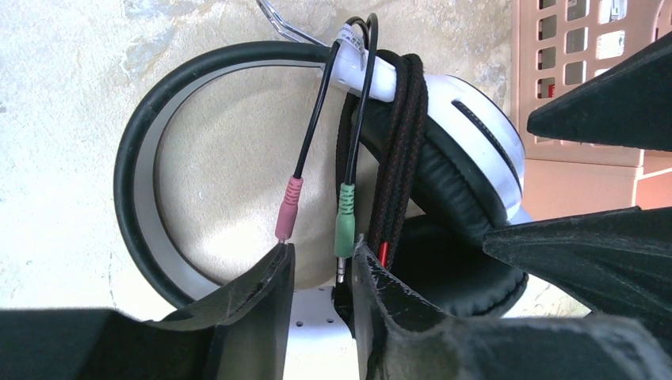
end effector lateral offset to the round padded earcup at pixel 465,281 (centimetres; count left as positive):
-6.8
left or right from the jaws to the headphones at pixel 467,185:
right
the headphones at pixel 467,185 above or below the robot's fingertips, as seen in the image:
above
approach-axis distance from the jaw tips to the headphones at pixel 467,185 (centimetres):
2.0
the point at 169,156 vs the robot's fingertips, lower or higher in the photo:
higher
